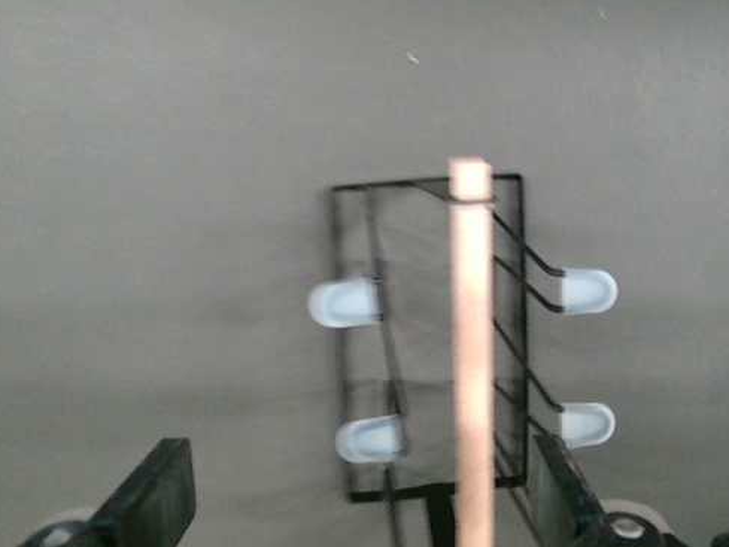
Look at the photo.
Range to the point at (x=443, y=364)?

The point at (x=443, y=364) is at a depth of 411 mm.

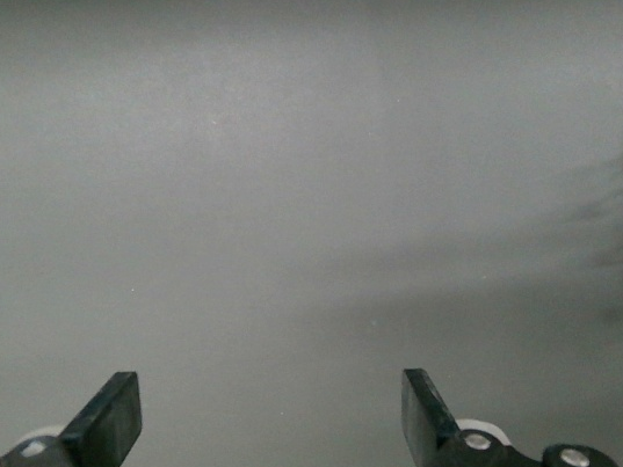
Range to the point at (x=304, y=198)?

The point at (x=304, y=198) is at a depth of 574 mm.

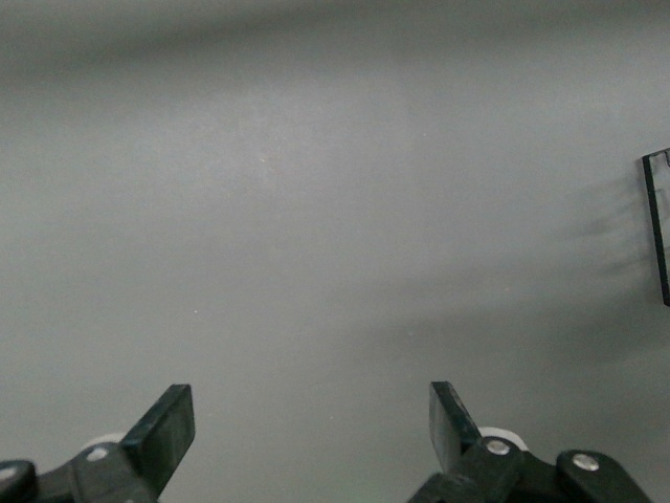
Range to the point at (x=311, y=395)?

The point at (x=311, y=395) is at a depth of 624 mm.

